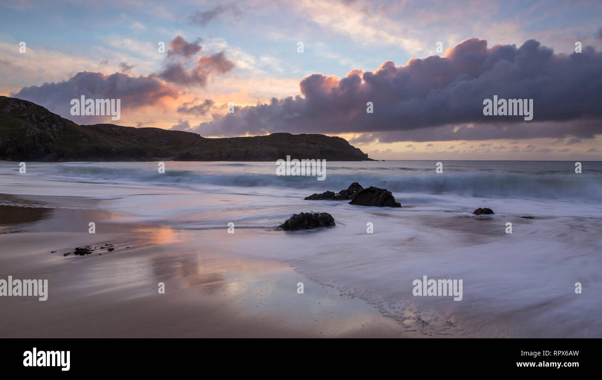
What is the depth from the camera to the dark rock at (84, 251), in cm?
526.6
